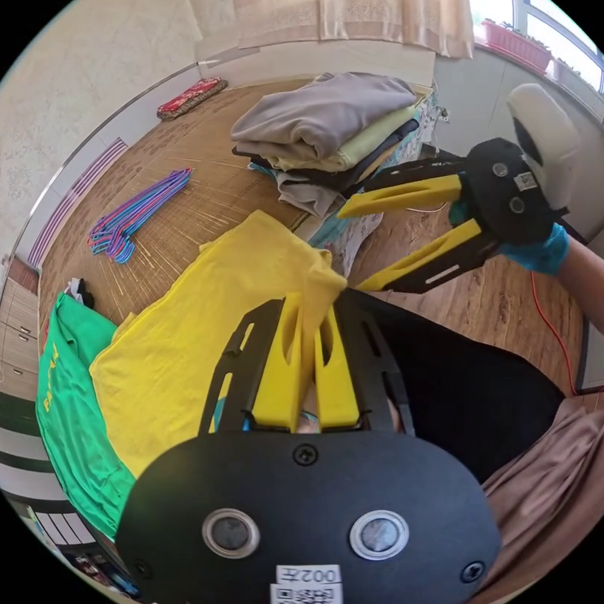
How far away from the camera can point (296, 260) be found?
1.066ft

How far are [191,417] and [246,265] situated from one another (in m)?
0.254

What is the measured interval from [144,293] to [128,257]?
0.555 feet

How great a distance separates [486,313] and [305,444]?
1.048 meters

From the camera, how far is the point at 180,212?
46.5cm

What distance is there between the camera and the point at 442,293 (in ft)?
2.559

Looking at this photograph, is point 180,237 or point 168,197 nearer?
point 180,237

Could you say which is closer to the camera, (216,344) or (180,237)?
(216,344)

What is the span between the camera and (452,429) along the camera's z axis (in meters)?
0.147

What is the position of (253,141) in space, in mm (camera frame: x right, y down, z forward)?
(-89, -276, 292)

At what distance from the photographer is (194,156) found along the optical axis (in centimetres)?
60.5

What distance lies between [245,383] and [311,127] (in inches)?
10.90

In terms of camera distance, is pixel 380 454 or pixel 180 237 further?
pixel 180 237

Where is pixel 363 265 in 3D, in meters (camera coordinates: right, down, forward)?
(0.272, -0.163, 0.891)

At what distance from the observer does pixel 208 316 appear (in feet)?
1.037

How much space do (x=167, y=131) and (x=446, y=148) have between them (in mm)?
1883

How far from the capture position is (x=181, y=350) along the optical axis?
0.302m

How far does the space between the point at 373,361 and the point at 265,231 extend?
1.063ft

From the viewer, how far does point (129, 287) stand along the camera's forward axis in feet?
1.323

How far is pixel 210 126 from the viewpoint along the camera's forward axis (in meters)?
0.729

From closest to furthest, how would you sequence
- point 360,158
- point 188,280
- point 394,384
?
point 394,384 → point 360,158 → point 188,280

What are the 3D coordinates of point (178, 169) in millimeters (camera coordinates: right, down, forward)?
(-455, -467, 586)

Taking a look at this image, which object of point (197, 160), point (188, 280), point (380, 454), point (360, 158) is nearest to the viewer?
point (380, 454)
